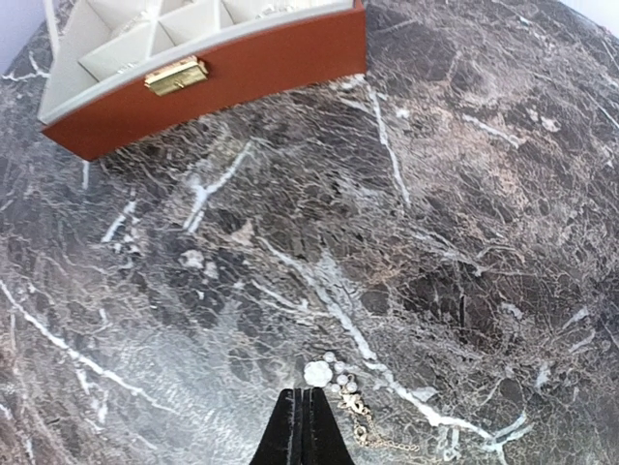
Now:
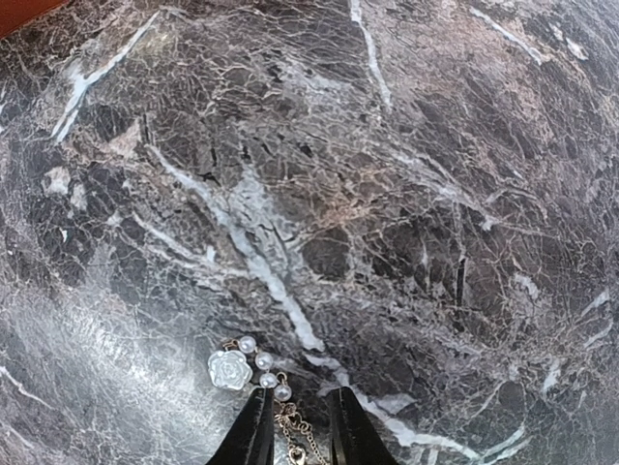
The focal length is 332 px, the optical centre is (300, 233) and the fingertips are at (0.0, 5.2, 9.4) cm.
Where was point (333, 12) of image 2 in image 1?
[368, 138]
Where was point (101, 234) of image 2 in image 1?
[229, 294]
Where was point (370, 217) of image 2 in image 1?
[400, 275]
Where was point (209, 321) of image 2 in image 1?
[304, 344]
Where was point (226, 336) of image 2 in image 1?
[315, 353]
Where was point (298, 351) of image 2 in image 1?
[360, 360]
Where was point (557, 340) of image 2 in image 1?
[543, 347]
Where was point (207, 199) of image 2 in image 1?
[301, 270]
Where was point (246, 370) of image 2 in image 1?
[328, 373]
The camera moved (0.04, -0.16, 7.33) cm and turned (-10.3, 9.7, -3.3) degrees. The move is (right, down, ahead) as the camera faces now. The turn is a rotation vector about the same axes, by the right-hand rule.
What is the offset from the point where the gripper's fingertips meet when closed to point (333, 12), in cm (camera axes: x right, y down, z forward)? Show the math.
Match in image 1: (368, 138)
Lens distortion: too large to triangulate
Estimated depth ≈ 11.3 cm
Right of the camera ≈ 1.3 cm
Down from the camera ≈ -8.9 cm
From the fingertips = (right, down, depth) - fingertips = (1.3, -8.9, 11.3) - (0.0, 5.2, 9.4) = (1.3, -14.1, 1.9) cm
If I closed now, would that point be between the fingertips? no
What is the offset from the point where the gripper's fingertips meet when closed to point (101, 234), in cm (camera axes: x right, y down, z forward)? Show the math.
Match in image 1: (229, 294)
Lens distortion: too large to triangulate
Estimated depth ≈ 10.8 cm
Right of the camera ≈ -7.4 cm
Down from the camera ≈ 0.1 cm
From the fingertips = (right, down, depth) - fingertips = (-7.4, 0.1, 10.8) - (0.0, 5.2, 9.4) = (-7.4, -5.1, 1.4) cm
If I closed now, would that point be between the fingertips? no
